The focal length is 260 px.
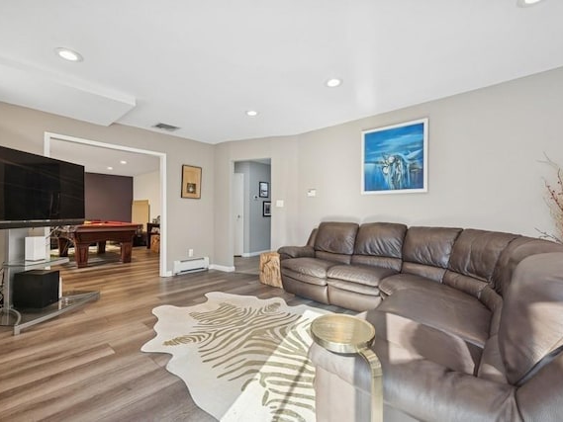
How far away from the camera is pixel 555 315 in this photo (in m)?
0.76

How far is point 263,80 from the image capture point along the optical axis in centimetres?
267

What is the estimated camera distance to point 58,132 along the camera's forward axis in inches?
135

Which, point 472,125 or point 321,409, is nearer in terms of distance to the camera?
point 321,409

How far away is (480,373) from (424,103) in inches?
122

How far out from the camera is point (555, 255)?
1113 millimetres

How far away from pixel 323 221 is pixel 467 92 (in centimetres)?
239

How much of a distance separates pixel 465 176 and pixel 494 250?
3.56 feet

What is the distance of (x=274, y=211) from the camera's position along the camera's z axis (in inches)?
185

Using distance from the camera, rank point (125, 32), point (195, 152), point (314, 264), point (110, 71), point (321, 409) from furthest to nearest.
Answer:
point (195, 152) → point (314, 264) → point (110, 71) → point (125, 32) → point (321, 409)

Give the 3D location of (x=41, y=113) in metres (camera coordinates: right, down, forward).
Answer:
(-2.99, -1.22, 3.27)

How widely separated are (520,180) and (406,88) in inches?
56.9

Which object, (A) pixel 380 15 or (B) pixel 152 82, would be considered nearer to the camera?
(A) pixel 380 15

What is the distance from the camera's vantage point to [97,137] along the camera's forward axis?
3779 millimetres

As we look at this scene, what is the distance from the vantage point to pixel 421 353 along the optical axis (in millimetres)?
1172

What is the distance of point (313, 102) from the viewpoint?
10.5 feet

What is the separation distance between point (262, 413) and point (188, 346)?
97cm

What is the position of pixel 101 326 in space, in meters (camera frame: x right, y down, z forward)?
(-1.74, 1.12, 2.54)

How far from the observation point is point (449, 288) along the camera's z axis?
7.66 feet

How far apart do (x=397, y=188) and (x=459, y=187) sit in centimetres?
68

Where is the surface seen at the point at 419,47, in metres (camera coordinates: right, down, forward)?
(1.11, -1.31, 2.13)

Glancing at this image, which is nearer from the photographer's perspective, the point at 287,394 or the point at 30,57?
the point at 287,394

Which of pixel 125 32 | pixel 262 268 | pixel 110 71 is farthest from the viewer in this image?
pixel 262 268
